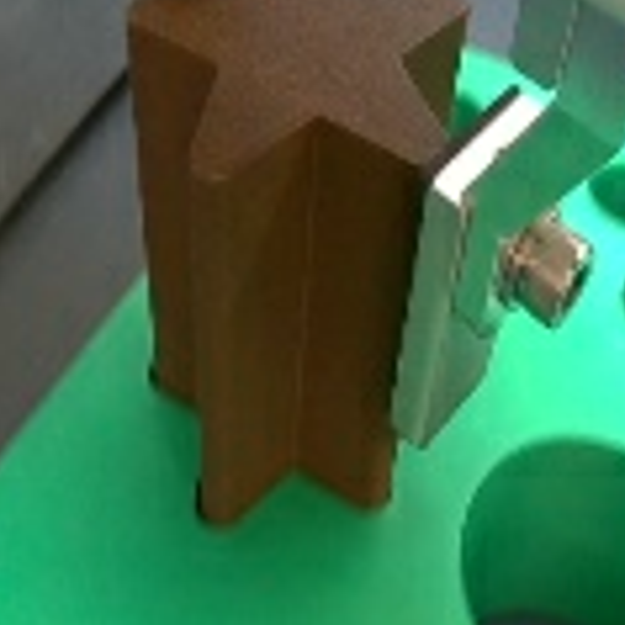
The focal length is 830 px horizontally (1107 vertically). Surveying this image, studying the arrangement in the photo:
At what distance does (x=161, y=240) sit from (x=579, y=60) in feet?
0.244

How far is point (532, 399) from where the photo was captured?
6.94 inches

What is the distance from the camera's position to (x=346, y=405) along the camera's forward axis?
0.143 meters

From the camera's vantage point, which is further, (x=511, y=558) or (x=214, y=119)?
(x=511, y=558)

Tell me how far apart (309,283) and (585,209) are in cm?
10.7

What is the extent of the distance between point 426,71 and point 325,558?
0.216 feet

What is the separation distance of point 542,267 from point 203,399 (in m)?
0.054

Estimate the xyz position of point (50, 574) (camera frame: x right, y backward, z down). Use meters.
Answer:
(-0.048, -0.146, 0.036)

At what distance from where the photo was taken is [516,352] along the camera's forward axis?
0.184 m

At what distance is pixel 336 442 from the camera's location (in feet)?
0.492

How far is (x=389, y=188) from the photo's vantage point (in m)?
0.115

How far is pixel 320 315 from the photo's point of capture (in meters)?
0.133

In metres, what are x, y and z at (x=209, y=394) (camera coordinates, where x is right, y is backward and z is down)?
(-0.016, -0.130, 0.010)

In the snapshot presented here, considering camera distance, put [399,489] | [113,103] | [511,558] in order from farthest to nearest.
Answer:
[113,103]
[511,558]
[399,489]

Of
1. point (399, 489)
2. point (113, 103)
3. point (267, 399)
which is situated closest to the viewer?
point (267, 399)

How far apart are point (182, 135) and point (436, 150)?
0.041m

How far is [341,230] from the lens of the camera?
0.123 metres

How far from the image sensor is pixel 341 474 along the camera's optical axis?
15.4 cm

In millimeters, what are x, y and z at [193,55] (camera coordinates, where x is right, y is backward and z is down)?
(-17, -123, -28)

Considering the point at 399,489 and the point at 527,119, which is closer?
the point at 527,119

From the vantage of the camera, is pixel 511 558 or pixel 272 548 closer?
pixel 272 548

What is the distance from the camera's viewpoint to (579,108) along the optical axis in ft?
0.325

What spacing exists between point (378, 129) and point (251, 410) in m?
0.042
